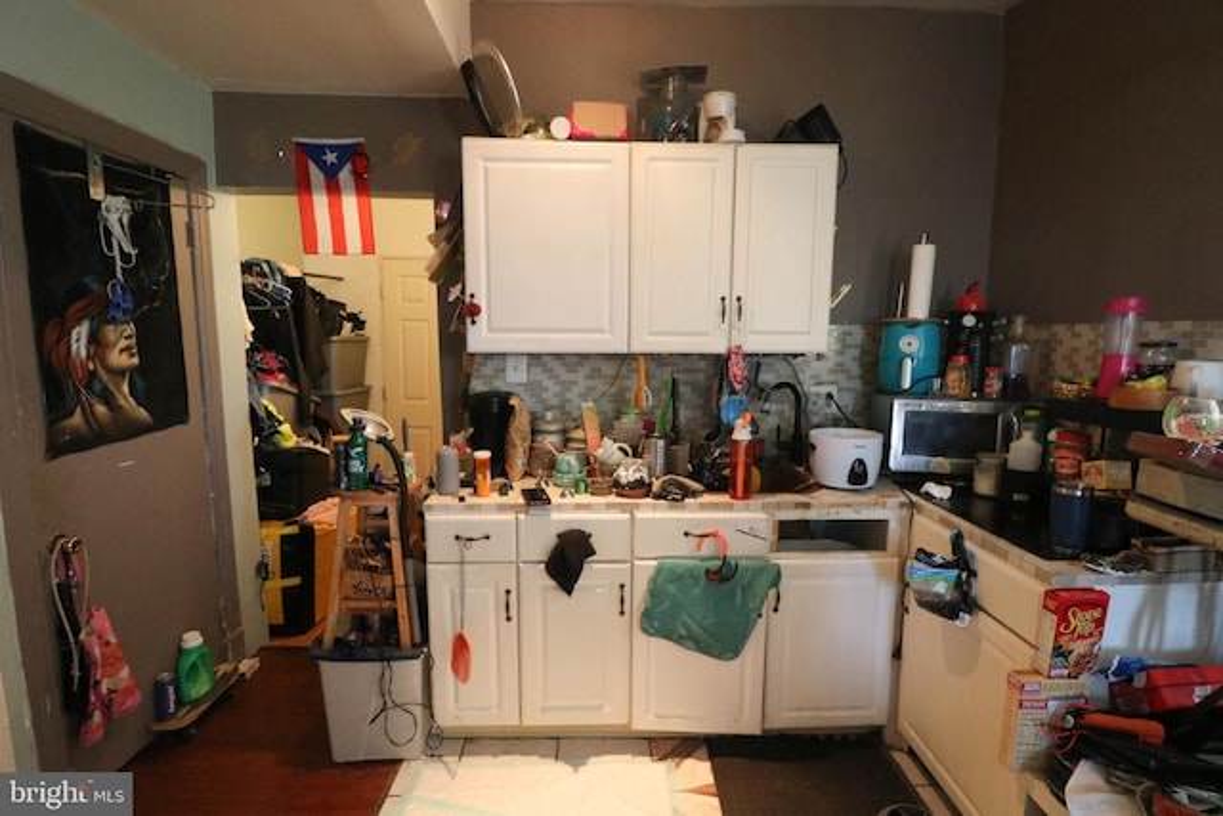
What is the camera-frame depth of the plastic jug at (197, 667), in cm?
222.8
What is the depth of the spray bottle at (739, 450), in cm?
207.2
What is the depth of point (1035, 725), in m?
1.43
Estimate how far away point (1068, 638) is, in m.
1.39
